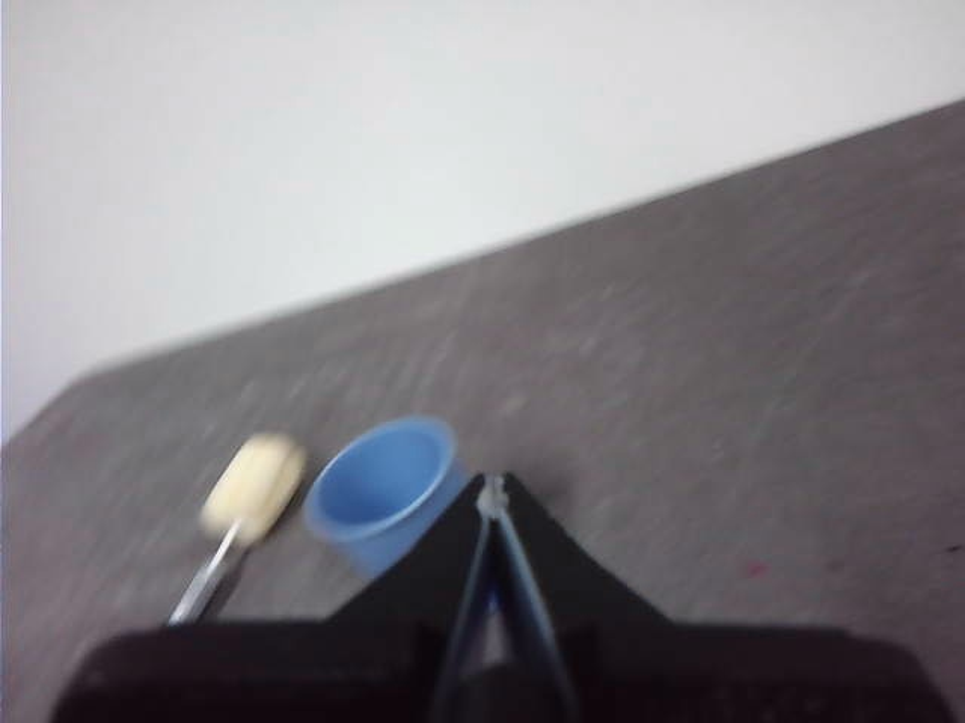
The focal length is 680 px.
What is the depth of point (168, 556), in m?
0.56
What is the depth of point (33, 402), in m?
1.09
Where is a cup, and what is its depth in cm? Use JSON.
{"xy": [383, 490], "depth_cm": 39.4}
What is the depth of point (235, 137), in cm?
79.0
